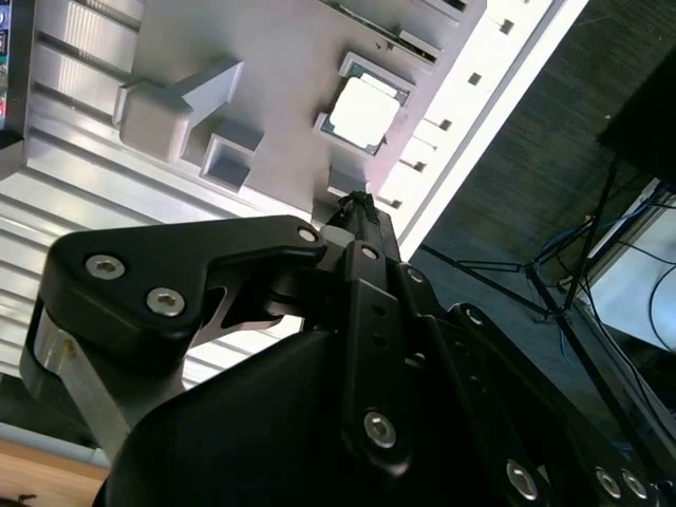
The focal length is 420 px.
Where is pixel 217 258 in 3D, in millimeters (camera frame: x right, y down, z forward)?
(-26, 2, 90)

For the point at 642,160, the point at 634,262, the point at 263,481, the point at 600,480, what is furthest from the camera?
the point at 634,262

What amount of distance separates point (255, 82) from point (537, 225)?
1226 millimetres

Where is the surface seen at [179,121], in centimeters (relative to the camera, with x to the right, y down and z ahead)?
(-7.5, -6.1, 19.8)

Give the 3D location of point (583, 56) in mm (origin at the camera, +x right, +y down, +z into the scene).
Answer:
(630, -494, 1055)

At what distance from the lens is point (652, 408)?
37.09 inches

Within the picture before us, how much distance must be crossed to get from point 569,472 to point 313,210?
292 mm

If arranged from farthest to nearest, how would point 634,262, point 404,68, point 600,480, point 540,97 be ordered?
1. point 634,262
2. point 540,97
3. point 404,68
4. point 600,480

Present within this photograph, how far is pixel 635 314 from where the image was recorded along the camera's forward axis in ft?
4.333

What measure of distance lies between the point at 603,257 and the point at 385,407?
142.6 cm

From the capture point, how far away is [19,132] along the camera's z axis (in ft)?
1.095

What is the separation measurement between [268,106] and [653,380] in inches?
75.98

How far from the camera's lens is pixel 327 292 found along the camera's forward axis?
0.112m

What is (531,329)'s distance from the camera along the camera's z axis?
1527 mm

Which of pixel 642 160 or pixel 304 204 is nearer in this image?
pixel 304 204

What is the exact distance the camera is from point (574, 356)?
5.236 feet

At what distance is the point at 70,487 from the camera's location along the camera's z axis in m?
0.857

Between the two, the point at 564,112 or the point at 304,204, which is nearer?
the point at 304,204

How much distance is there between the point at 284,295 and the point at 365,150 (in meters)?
0.242

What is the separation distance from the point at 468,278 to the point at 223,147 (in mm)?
1215

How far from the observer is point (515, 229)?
1.336 m

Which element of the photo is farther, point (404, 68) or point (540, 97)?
point (540, 97)

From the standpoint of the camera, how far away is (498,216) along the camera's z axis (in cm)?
130.9
